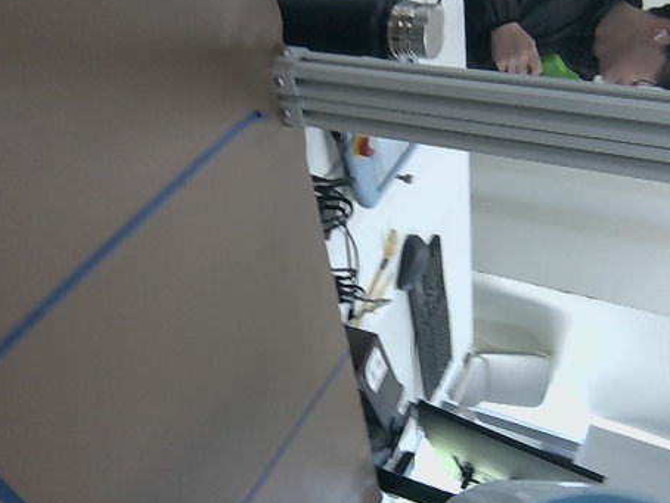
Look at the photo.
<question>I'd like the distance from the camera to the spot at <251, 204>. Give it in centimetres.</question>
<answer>about 64.0 centimetres</answer>
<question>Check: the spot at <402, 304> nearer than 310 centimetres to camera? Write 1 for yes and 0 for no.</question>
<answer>1</answer>
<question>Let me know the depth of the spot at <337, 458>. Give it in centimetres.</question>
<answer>about 96.2 centimetres</answer>
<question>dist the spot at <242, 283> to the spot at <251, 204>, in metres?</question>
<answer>about 0.077 metres</answer>
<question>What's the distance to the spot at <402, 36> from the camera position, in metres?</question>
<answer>about 0.609 metres</answer>
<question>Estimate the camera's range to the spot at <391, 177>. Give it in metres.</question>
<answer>about 1.070 metres</answer>
